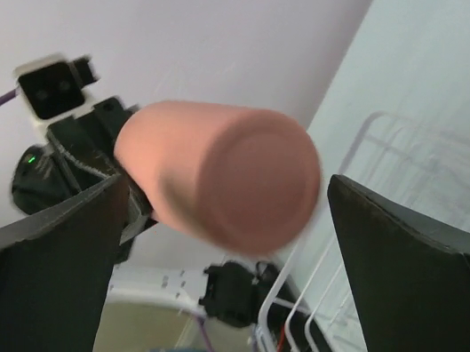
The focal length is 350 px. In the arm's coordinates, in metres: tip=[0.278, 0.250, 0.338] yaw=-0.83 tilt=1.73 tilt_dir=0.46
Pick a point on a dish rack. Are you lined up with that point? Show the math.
Dish rack: pixel (450, 176)
Going straight down, the gripper lands at: (228, 180)
Error right in the image ≈ -0.011 m (measured parallel to the ground, though from here the point appears right of the landing spot)
Error up in the image ≈ 0.205 m
Image right, in the arm's axes = (cos(yaw), sin(yaw)) = (cos(-0.83), sin(-0.83)) = (0.675, -0.738)
Image up, in the arm's axes = (-sin(yaw), cos(yaw)) = (0.738, 0.675)
Move = error right · image right + error up · image up = -0.011 · (0.675, -0.738) + 0.205 · (0.738, 0.675) = (0.144, 0.146) m
Goal = tip + move = (0.278, 0.250) + (0.144, 0.146) = (0.422, 0.396) m
Distance to move = √(0.144² + 0.146²) = 0.205 m
Lined up (within 0.02 m)? 0.205 ≥ 0.02, so no
